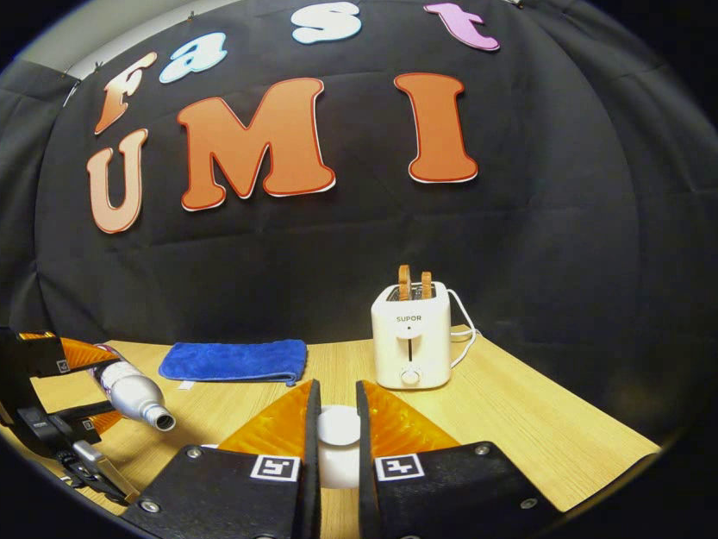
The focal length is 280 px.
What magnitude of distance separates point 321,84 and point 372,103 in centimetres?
13.0

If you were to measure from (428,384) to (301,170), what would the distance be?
51.8 cm

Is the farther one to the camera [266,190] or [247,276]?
[247,276]

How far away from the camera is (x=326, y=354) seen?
0.594 metres

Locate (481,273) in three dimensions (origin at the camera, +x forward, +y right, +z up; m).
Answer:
(0.601, 0.289, -0.013)

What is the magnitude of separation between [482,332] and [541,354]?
18.7 cm

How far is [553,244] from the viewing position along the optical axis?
531mm

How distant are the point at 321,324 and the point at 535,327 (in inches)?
21.08

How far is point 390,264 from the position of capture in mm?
596

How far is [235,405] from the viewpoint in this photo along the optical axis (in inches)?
14.98

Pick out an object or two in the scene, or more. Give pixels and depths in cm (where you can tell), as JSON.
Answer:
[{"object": "teacup lid", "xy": [339, 427]}, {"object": "blue towel", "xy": [235, 361], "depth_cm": 52.3}]

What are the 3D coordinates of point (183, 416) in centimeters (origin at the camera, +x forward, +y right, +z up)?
(32.6, -28.6, -28.6)

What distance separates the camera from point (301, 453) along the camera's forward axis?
3.03 inches

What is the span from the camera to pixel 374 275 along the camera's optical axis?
1.973 feet

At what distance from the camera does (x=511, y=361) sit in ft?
1.390

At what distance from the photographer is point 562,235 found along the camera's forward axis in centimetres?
51.1

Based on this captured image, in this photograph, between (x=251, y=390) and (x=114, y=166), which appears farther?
(x=114, y=166)
